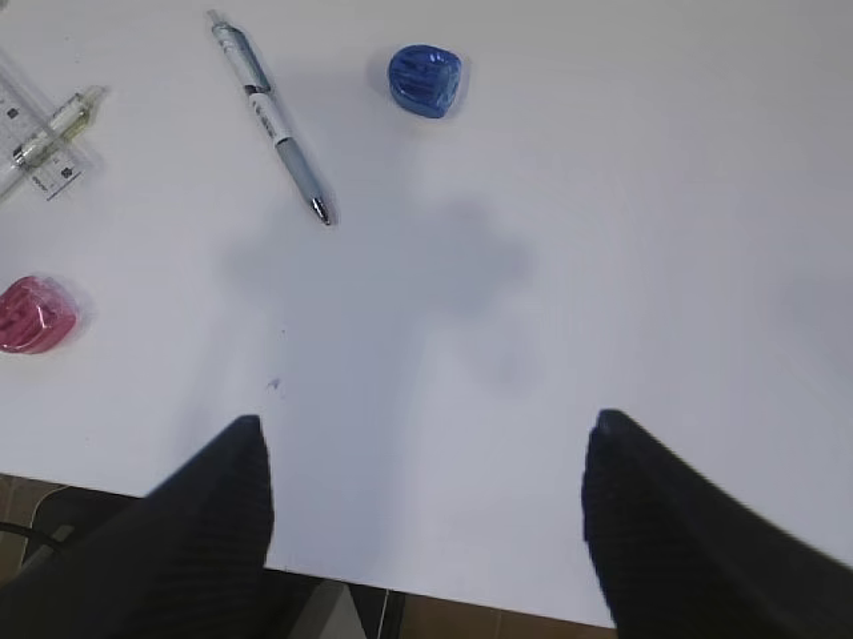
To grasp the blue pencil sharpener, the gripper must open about 4.1 cm.
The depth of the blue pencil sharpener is 38.0 cm.
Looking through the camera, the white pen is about 38.9 cm away.
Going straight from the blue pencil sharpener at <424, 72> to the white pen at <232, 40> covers 11.6 cm.
